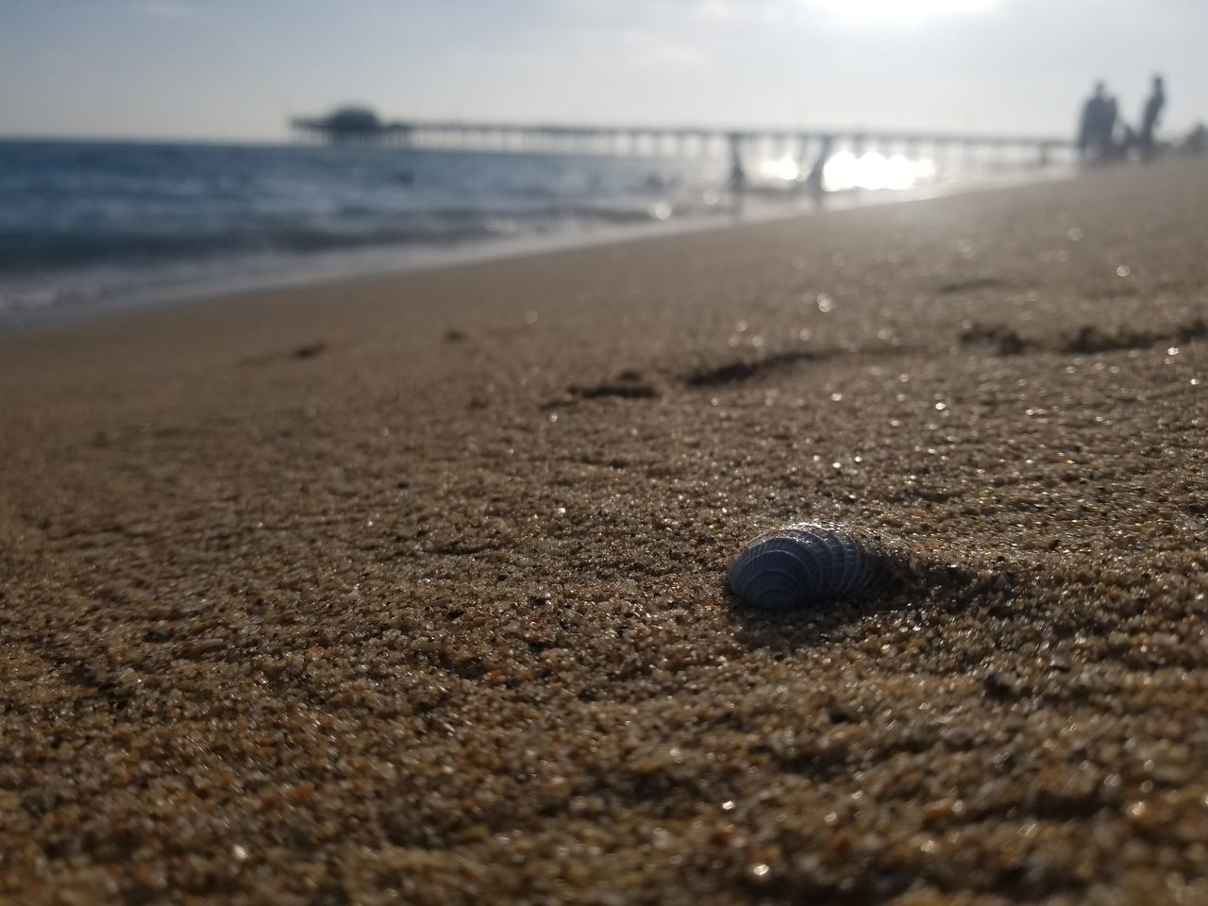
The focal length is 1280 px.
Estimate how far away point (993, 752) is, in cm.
20.5
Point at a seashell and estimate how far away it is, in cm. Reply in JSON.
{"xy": [805, 566], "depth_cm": 21.3}
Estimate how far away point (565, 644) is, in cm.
21.3
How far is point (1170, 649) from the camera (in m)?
0.21
